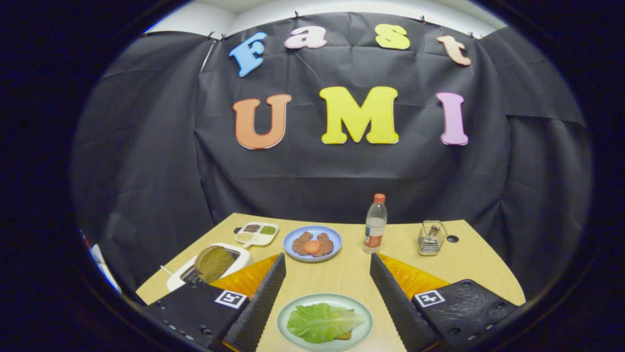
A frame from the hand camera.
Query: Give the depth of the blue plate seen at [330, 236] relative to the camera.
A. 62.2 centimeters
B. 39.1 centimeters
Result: A. 62.2 centimeters
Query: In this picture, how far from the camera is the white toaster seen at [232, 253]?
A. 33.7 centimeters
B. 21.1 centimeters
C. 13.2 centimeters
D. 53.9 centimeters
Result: A. 33.7 centimeters
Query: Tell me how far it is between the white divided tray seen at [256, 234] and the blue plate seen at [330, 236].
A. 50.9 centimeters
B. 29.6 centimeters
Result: B. 29.6 centimeters
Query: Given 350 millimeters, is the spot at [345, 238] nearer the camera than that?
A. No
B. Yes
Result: A. No
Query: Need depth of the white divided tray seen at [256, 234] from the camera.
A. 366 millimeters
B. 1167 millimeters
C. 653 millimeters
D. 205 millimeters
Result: C. 653 millimeters
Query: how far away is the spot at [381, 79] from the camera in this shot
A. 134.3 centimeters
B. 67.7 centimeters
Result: B. 67.7 centimeters
